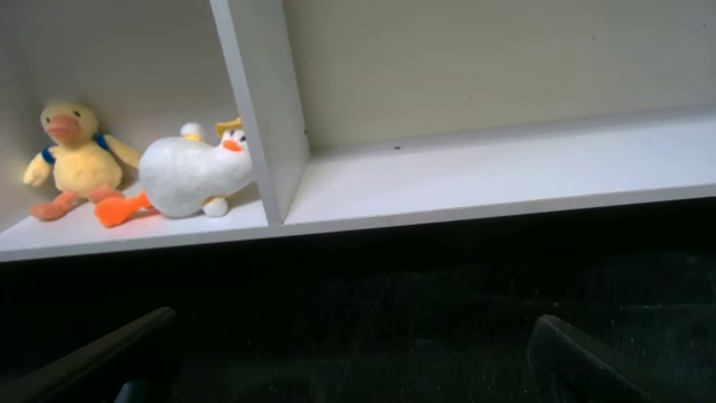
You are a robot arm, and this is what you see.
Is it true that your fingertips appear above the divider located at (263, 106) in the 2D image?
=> No.
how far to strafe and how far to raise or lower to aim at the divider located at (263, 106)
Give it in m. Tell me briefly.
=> 0.083 m left and 0.000 m up, roughly.
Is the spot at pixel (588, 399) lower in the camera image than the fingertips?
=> Yes.
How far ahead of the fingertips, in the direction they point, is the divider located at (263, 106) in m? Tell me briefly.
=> Close to 0.237 m.
